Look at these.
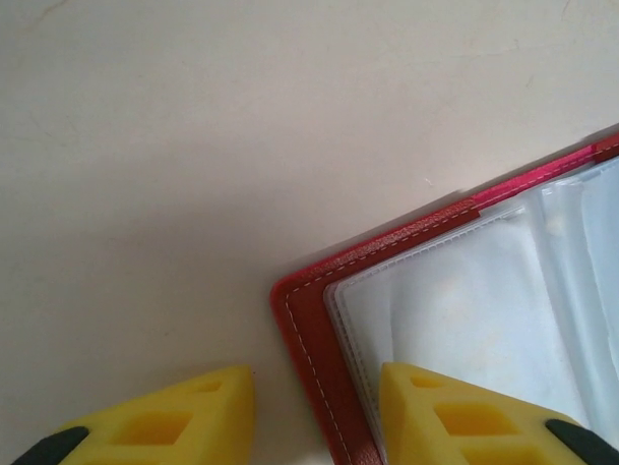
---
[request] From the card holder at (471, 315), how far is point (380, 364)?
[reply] Looks like 0.028 m.
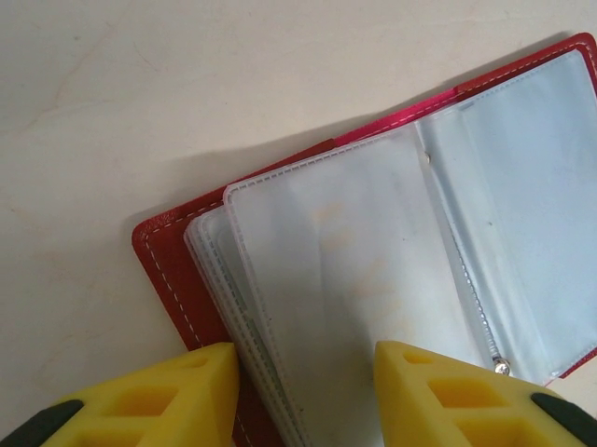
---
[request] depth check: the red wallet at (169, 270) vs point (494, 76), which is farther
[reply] Probably point (494, 76).
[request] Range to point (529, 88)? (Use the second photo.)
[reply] It's about 0.118 m away.
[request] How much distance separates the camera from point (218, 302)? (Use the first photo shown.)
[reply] Estimated at 0.089 m.
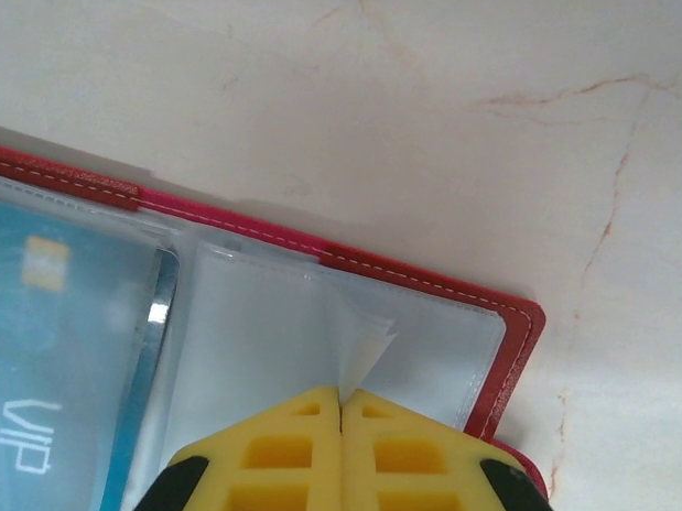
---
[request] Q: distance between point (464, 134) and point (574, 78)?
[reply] Somewhere around 0.028 m.
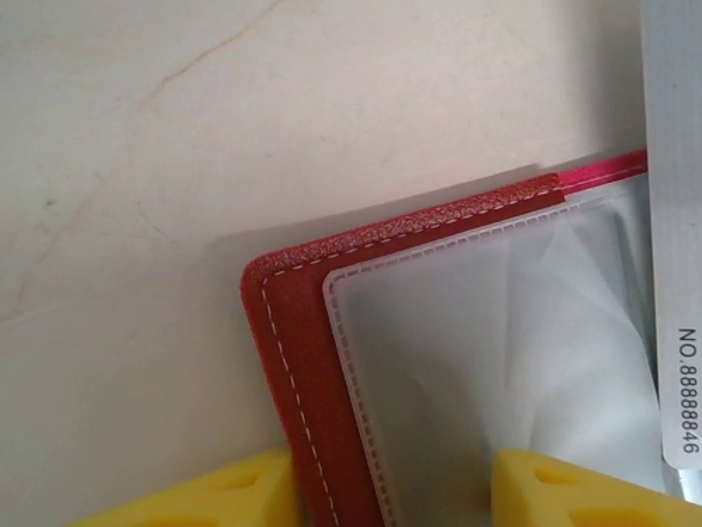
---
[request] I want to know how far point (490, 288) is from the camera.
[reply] Looks like 0.093 m.
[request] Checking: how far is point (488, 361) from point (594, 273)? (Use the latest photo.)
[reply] Roughly 0.025 m in a straight line.
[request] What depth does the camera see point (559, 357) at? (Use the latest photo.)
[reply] It's about 0.096 m away.
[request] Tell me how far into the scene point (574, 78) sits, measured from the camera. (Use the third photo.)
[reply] Looks like 0.098 m.
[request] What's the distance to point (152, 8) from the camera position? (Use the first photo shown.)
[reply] It's 0.080 m away.
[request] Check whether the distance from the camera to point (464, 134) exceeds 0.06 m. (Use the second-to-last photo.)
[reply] Yep
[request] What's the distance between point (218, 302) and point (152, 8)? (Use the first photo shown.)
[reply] 0.063 m
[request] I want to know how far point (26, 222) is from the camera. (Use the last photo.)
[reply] About 0.086 m from the camera.
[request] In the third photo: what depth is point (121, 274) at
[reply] Maybe 0.100 m.
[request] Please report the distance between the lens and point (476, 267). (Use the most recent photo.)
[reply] Somewhere near 0.092 m.
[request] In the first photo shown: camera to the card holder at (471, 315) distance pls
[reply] Roughly 0.107 m from the viewpoint.
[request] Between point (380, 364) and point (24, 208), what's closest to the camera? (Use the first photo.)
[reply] That would be point (24, 208).
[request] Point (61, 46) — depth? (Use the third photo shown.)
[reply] 0.089 m, roughly.
